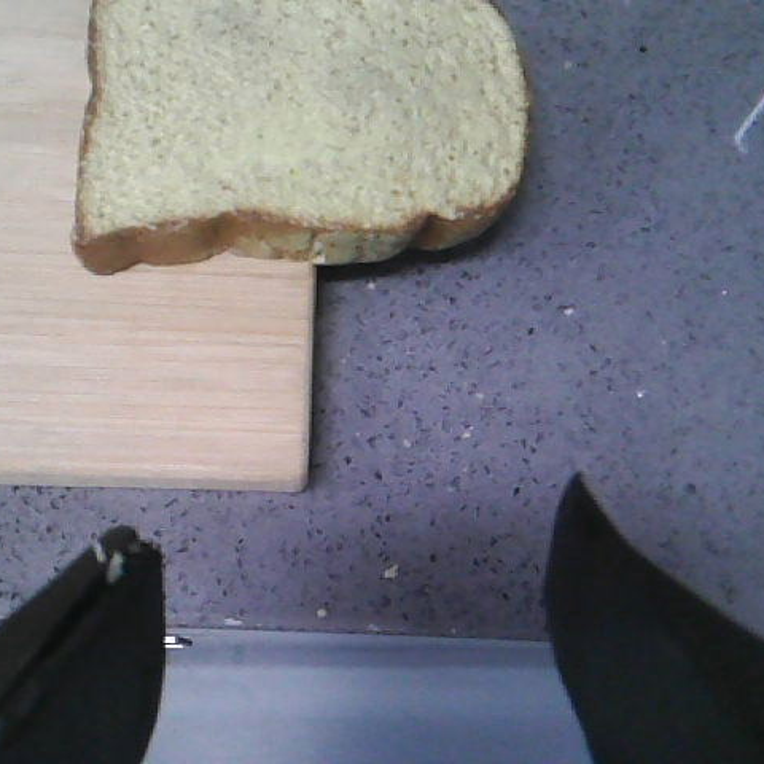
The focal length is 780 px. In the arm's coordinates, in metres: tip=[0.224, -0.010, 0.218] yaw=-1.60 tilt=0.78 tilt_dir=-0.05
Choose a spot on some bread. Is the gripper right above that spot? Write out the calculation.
Bread: at (323, 131)
Where the gripper would land: (348, 642)
Error right in the image ≈ -0.004 m
Error up in the image ≈ 0.148 m
Image right, in the arm's axes = (cos(yaw), sin(yaw)) = (cos(-1.60), sin(-1.60)) = (-0.029, -1.000)
Image up, in the arm's axes = (-sin(yaw), cos(yaw)) = (1.000, -0.029)
Move = error right · image right + error up · image up = -0.004 · (-0.029, -1.000) + 0.148 · (1.000, -0.029) = (0.148, 0.000) m
Goal = tip + move = (0.224, -0.010) + (0.148, 0.000) = (0.372, -0.010) m
Distance to move = √(0.148² + 0.000²) = 0.148 m
Lined up (within 0.02 m)? 0.148 ≥ 0.02, so no
